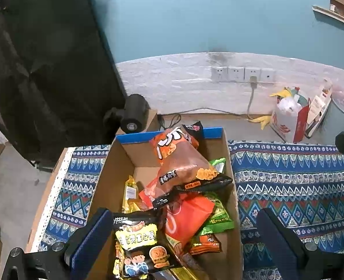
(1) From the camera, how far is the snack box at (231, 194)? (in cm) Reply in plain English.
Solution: The camera is 23.6 cm from the snack box at (231, 194).
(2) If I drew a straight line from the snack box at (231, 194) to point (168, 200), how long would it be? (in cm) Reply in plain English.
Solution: Estimated: 9.3 cm.
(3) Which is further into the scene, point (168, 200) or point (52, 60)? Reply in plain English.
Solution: I think point (52, 60).
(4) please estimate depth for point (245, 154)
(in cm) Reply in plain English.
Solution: 37.7 cm.
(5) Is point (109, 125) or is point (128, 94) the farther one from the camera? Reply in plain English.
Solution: point (128, 94)
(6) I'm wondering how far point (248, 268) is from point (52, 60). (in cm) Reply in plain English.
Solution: Roughly 79.1 cm in a straight line.
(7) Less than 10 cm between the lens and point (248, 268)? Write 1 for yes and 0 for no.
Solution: 0
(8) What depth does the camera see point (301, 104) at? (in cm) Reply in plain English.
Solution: About 66.6 cm.
